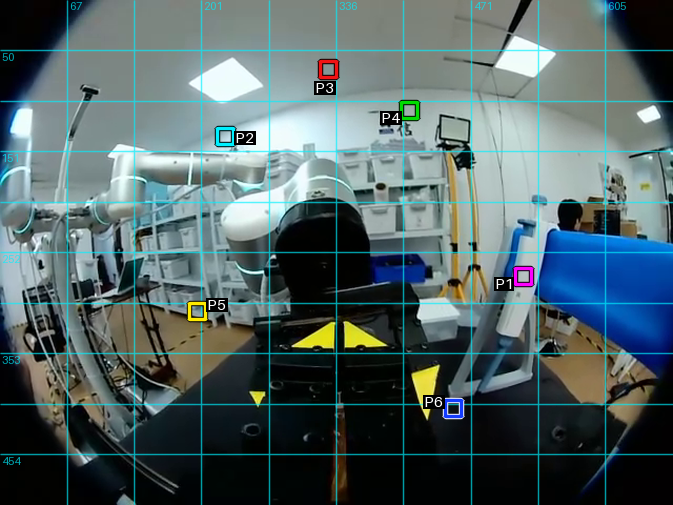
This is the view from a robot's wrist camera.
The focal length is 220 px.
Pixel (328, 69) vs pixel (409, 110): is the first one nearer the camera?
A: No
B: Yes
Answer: B: Yes
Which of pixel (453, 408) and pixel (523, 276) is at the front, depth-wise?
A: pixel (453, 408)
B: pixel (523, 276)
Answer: B: pixel (523, 276)
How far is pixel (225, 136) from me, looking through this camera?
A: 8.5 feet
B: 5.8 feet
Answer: A: 8.5 feet
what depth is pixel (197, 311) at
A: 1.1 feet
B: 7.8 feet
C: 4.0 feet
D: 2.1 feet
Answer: B: 7.8 feet
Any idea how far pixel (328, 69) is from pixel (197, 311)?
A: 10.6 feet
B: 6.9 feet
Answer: A: 10.6 feet
